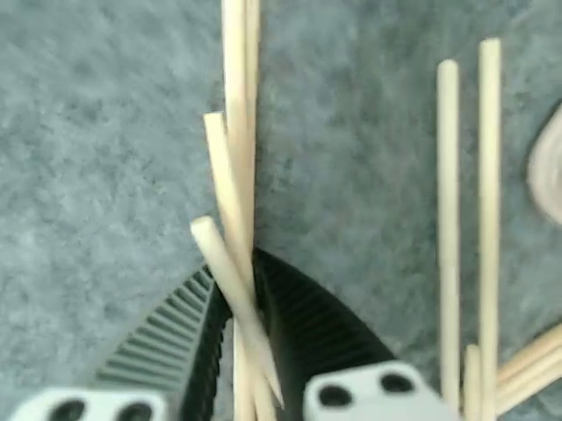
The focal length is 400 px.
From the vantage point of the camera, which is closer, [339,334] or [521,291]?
[339,334]

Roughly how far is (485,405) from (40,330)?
14.9cm

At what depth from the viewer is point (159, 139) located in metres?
0.11

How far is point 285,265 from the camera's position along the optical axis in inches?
4.61

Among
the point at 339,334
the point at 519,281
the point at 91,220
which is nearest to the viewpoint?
the point at 339,334

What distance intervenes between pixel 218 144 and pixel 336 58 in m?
0.04

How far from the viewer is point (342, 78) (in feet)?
0.38

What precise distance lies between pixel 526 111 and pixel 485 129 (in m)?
0.02

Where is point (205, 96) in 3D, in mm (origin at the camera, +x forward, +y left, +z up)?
(111, 21, 32)

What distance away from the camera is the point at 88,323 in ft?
0.39

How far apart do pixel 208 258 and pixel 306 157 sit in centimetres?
4.2

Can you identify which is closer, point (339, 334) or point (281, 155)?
point (339, 334)

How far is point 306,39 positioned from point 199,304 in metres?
0.08

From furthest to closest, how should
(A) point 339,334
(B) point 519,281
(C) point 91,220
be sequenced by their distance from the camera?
(B) point 519,281 → (C) point 91,220 → (A) point 339,334

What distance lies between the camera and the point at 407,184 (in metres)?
0.13

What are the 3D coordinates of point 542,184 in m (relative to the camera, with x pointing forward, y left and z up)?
(0.125, -0.082, 0.009)

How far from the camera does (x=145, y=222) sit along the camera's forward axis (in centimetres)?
11.6

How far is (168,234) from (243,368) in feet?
0.16

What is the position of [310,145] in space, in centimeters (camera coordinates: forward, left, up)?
(11.9, -0.9, 2.0)

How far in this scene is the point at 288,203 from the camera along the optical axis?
0.401 ft

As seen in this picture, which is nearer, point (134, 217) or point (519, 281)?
point (134, 217)

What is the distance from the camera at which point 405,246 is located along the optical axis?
0.13 m

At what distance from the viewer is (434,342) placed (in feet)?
0.46
